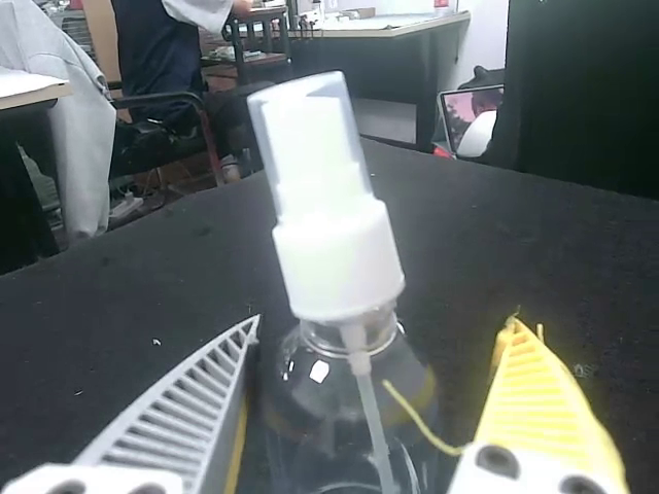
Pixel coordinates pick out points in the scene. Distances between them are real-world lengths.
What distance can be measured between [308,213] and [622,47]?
0.504 meters

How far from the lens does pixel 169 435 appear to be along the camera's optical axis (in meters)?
0.086

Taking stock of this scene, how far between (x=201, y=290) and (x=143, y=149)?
135.8cm

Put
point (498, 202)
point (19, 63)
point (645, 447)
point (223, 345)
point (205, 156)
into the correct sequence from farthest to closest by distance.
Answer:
point (205, 156), point (19, 63), point (498, 202), point (645, 447), point (223, 345)

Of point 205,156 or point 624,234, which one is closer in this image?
point 624,234

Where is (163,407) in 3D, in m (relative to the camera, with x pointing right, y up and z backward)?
(-0.030, -0.032, -0.092)

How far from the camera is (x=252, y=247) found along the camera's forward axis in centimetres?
33.3

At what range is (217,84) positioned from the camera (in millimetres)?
1840

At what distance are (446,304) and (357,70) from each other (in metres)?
1.996

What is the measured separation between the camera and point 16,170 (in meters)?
1.192

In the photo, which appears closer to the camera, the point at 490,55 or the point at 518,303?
the point at 518,303

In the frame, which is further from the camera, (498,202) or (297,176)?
(498,202)

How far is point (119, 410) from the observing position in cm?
21.4

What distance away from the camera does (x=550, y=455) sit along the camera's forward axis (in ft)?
0.263

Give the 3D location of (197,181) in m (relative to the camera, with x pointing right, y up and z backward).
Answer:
(-0.517, 0.256, -1.989)

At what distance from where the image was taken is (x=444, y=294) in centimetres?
27.2

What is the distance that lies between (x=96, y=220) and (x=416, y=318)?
139.2 cm

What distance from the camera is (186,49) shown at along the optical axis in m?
1.504

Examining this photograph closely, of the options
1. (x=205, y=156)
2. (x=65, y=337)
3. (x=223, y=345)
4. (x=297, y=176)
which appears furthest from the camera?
(x=205, y=156)

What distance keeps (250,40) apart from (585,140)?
5.246 ft

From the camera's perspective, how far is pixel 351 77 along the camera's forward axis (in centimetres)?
211.0

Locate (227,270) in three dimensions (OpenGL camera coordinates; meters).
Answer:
(-0.061, -0.019, -0.309)

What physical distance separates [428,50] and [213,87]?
0.929 meters
